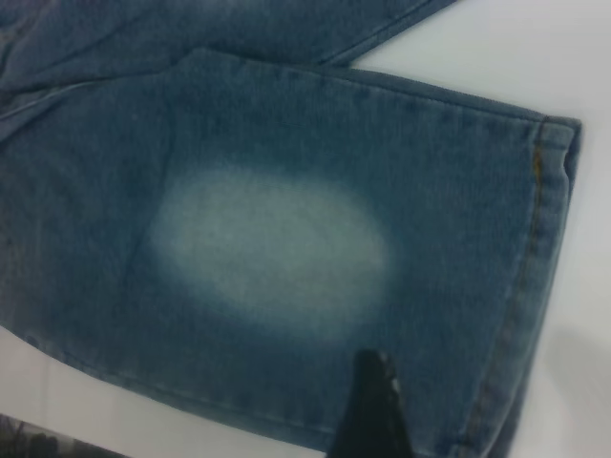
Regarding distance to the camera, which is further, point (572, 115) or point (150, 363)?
point (150, 363)

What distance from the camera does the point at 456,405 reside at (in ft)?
0.965

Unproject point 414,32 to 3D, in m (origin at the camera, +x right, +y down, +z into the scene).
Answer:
(0.063, -0.111, 0.323)

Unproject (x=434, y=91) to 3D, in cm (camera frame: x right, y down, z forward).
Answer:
(7.2, -7.7, 31.4)

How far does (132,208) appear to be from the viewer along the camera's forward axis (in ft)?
1.331

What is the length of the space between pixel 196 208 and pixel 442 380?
18.9 cm

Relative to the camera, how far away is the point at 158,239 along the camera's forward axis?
395mm

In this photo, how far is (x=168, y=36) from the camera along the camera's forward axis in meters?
0.405

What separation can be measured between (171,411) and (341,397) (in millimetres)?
123

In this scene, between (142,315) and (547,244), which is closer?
(547,244)

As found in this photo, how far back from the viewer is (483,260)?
0.294m

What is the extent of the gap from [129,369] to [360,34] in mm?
259

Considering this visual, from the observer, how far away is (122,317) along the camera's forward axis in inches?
15.73

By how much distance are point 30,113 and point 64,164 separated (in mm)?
58

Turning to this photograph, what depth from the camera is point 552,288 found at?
0.278 meters

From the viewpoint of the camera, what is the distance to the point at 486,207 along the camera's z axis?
0.296 m

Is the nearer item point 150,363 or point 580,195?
point 580,195

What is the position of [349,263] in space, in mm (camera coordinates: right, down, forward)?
(28, 17, 330)

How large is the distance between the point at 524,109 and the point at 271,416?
21.9 centimetres

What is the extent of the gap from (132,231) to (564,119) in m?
0.278

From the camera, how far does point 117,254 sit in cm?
40.7
